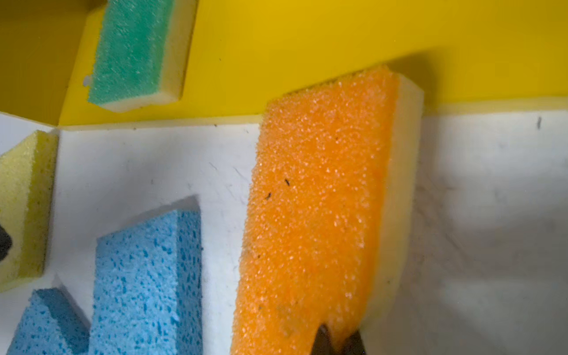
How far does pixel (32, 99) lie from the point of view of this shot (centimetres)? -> 28.5 centimetres.
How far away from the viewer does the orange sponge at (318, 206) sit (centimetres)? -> Its depth is about 10.3 centimetres.
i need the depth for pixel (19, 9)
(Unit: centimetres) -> 27.5 centimetres.
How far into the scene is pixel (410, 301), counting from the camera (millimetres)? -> Somewhere near 111 millimetres.
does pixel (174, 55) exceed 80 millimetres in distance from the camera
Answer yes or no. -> Yes.
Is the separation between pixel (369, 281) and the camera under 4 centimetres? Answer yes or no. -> No.
